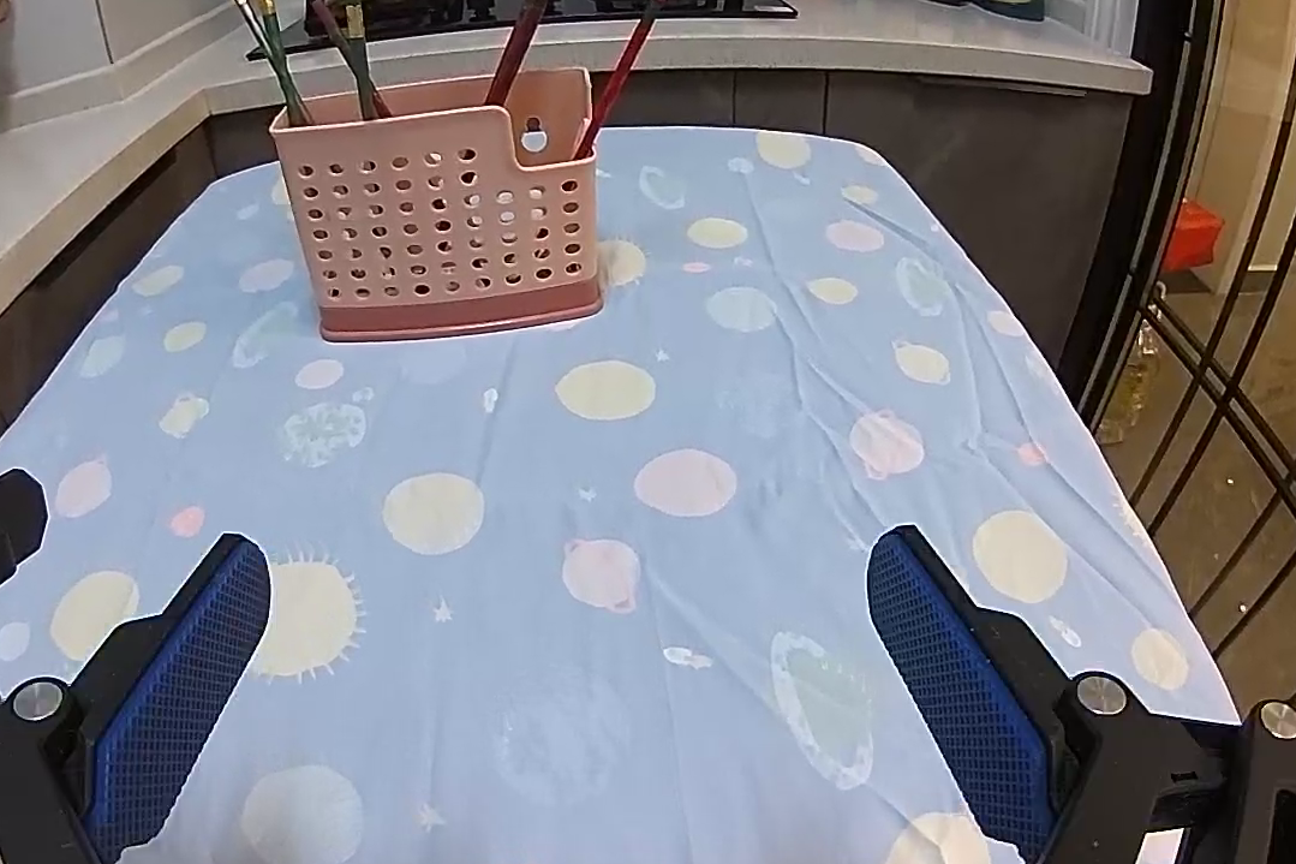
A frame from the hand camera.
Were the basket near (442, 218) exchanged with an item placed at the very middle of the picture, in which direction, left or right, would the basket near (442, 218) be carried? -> right
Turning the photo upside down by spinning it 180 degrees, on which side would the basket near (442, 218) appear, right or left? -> right
